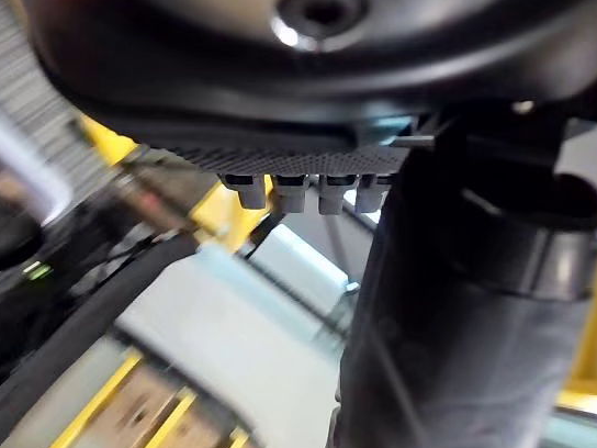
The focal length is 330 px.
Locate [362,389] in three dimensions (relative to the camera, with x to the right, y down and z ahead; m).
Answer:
(0.013, 0.034, 0.064)

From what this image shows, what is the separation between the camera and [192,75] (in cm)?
4.7

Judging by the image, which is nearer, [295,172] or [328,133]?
[328,133]

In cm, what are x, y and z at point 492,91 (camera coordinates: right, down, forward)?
(2.7, -1.8, 4.7)

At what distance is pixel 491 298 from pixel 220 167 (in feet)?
0.22

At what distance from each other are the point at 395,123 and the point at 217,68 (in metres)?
0.03

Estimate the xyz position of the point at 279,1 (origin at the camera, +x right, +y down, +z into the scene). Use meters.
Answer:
(-0.002, -0.026, 0.042)

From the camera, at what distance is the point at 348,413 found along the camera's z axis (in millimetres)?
70

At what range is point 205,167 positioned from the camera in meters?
0.09

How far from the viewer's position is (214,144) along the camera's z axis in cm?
6.2

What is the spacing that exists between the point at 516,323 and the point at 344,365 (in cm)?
4.0

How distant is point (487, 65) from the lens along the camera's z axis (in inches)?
1.72

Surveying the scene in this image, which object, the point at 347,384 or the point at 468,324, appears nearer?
the point at 468,324

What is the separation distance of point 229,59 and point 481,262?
44 millimetres

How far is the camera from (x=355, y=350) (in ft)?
0.22

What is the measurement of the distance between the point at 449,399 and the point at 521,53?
0.170 feet

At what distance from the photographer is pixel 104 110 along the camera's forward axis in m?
0.05

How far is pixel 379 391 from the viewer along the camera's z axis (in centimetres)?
6.0

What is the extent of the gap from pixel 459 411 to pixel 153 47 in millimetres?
72

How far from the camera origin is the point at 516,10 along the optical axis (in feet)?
0.13

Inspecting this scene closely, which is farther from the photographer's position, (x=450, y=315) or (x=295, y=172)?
(x=295, y=172)
